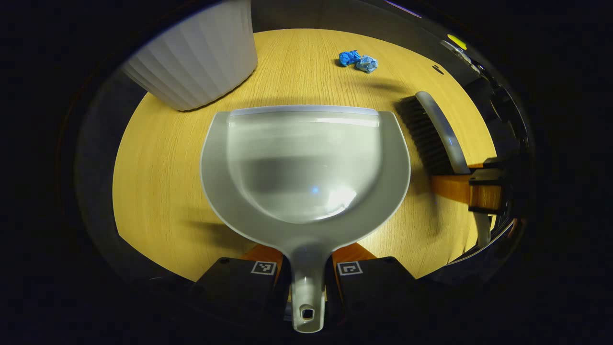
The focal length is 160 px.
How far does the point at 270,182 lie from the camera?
0.15 m

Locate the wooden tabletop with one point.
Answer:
[158, 163]

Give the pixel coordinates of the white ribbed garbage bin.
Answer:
[196,58]

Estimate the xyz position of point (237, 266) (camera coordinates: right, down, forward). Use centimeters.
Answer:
(-4.0, 6.0, 6.8)

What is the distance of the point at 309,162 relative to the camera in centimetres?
15.3

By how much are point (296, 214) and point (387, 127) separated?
0.14 metres

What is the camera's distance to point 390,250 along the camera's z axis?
0.15 meters

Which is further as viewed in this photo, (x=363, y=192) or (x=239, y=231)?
(x=363, y=192)

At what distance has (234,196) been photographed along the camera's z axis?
0.447 feet

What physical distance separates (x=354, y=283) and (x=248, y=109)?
0.19 meters

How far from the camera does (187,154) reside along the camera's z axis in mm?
164

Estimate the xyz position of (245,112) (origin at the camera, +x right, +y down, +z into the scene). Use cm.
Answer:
(-6.7, -8.0, 14.7)

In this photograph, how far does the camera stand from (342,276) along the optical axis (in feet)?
0.21

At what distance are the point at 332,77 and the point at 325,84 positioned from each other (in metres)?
0.02

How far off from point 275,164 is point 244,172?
3.4 cm

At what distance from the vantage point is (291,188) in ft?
0.49

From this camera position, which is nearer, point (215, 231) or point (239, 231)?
point (239, 231)

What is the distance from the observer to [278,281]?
6.4cm
